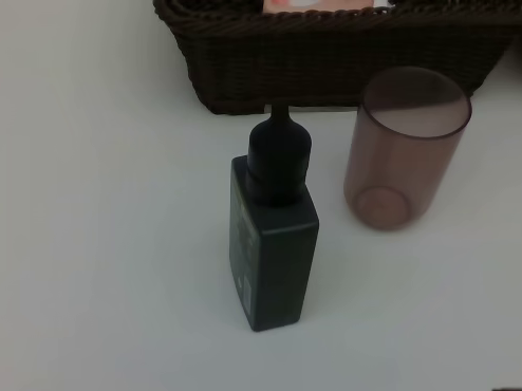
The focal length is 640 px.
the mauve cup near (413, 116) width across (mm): 65
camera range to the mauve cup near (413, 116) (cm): 41.3
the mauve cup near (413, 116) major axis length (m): 0.111
